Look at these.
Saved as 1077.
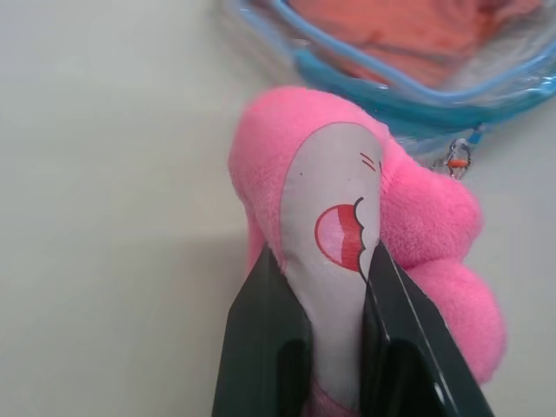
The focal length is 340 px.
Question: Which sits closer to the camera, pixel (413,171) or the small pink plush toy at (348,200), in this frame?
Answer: The small pink plush toy at (348,200)

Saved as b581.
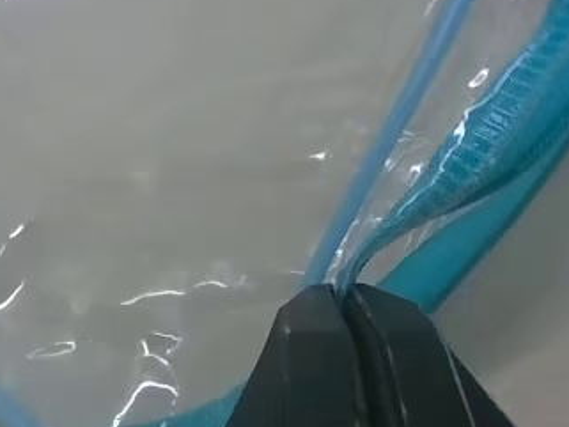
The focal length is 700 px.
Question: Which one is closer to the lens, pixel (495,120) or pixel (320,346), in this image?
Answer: Pixel (320,346)

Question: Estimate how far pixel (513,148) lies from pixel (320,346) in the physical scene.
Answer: 0.046 m

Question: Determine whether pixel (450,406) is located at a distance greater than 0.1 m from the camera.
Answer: No

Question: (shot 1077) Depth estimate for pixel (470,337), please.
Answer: 0.074 m

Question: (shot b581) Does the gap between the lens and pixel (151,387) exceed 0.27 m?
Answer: No

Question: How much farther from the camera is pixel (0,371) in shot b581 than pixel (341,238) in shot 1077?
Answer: 0.069 m

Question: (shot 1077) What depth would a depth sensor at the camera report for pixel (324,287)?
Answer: 0.061 m

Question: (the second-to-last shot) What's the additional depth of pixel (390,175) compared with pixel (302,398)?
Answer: 0.036 m

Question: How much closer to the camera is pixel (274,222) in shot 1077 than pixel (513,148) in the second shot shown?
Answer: 0.034 m

